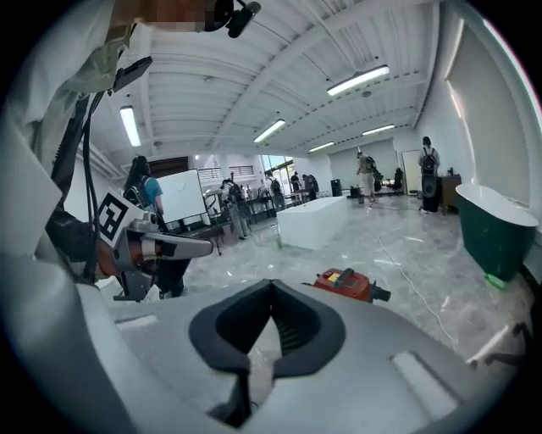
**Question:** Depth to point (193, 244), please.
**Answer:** around 6.9 in

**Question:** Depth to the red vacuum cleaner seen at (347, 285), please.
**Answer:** around 18.9 in

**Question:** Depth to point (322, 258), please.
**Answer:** around 59.5 in

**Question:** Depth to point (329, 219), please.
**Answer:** around 76.3 in

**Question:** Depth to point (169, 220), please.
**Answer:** around 80.4 in

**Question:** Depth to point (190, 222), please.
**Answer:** around 155.4 in

